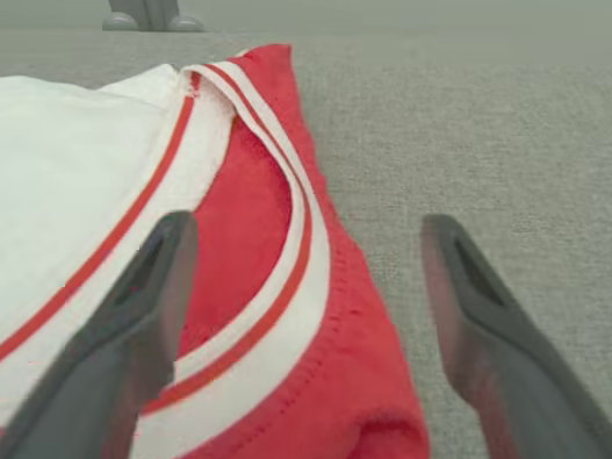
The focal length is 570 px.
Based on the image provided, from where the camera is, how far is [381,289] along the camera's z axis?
0.192 m

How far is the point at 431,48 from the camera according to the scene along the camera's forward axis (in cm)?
33.1

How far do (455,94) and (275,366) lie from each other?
18.7 centimetres

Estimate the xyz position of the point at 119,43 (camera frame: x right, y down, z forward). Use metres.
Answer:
(-0.111, -0.110, 0.327)

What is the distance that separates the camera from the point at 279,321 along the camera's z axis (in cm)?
15.3

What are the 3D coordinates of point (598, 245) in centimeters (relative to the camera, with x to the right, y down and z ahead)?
(10.4, 0.5, 20.9)

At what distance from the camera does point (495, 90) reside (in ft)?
0.938

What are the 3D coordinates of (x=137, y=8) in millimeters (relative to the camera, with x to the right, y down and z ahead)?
(-185, -241, 602)

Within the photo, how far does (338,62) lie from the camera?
1.008ft

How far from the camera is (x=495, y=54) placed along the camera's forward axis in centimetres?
31.8

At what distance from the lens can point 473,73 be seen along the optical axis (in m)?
0.299

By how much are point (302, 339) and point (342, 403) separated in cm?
1.9

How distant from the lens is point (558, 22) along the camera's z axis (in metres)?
0.603

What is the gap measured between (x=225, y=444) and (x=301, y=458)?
1.8 centimetres

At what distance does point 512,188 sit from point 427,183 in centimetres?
3.3

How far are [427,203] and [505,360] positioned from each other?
0.475 ft

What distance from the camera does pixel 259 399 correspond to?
0.141 meters
